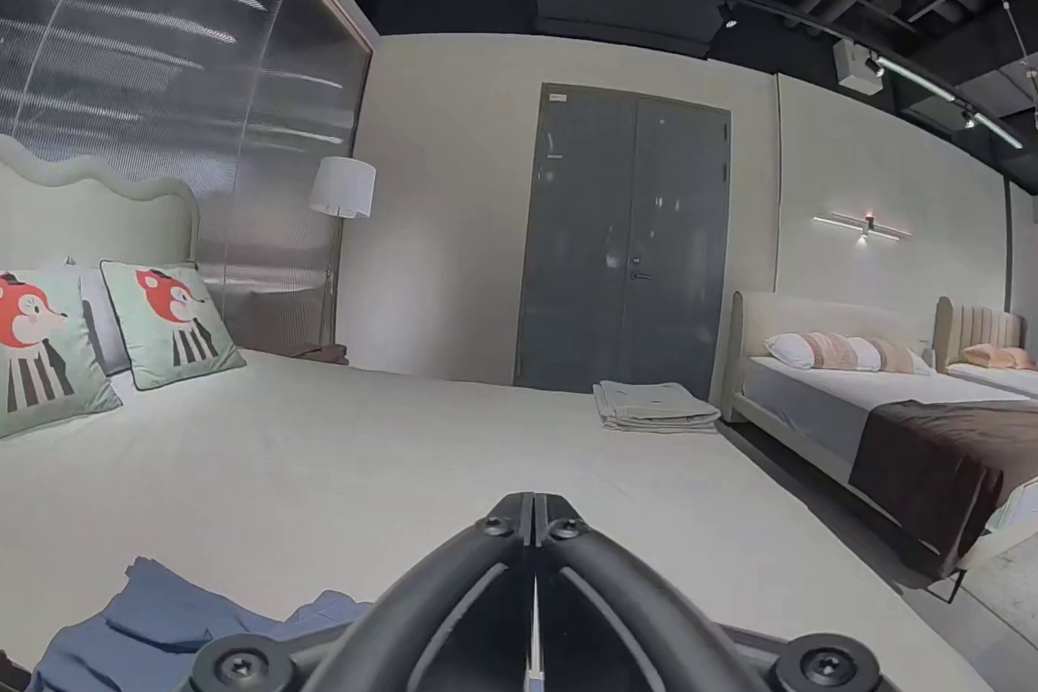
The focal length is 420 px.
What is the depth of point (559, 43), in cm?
274.9
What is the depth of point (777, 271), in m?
2.835
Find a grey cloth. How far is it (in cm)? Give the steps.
Position in the image: (665, 407)
Endpoints: (597, 406), (716, 408)
Apparent span = √((716 − 597)² + (408 − 406)²) = 119 px
Real span ≈ 31.5 cm
Distance from the camera = focal length × real span ÷ apparent span = 420 × 31.5 ÷ 119 = 111.2 cm
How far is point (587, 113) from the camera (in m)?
2.786
